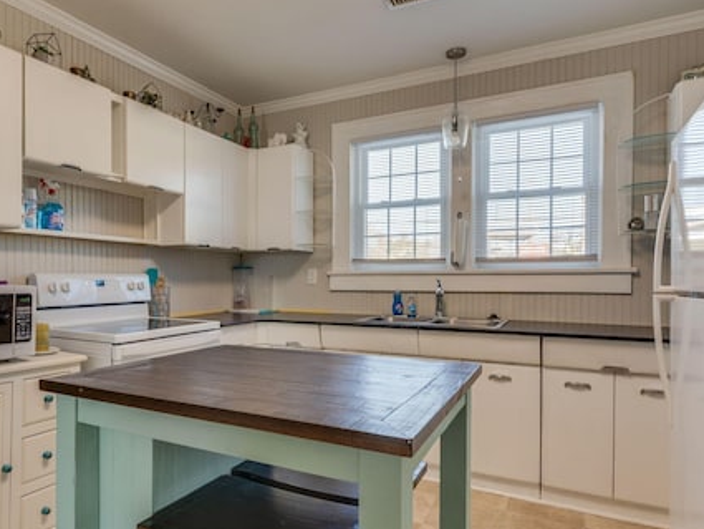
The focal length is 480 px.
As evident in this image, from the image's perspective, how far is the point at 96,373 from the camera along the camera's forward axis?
3.84 feet

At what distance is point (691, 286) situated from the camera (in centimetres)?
164

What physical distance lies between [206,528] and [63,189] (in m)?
2.18

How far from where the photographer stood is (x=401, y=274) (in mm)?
3527

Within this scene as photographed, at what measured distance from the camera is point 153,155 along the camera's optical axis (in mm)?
2742

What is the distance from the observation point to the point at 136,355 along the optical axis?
7.14 feet

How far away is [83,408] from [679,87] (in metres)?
3.11

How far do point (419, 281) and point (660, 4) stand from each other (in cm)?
197

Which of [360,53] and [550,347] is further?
[360,53]

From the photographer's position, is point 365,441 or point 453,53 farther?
point 453,53

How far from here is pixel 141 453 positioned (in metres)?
1.08

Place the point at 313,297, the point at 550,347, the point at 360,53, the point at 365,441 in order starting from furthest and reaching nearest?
the point at 313,297 > the point at 360,53 > the point at 550,347 > the point at 365,441

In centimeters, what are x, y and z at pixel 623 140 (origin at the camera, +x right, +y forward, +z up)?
(154, 307, 71)

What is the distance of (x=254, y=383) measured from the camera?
1.16m

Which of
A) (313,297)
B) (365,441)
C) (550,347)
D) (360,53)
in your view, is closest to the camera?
(365,441)

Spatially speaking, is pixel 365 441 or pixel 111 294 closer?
pixel 365 441

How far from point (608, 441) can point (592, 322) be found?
0.77 meters

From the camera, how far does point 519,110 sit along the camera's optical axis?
3293 mm

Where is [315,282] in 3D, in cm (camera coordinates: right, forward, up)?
(-31, 381, -15)

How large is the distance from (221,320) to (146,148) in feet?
3.85

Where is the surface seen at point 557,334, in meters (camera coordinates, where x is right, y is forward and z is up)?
(1.03, 2.62, -0.36)

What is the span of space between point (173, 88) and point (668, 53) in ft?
9.96

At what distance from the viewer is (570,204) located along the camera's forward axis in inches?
128
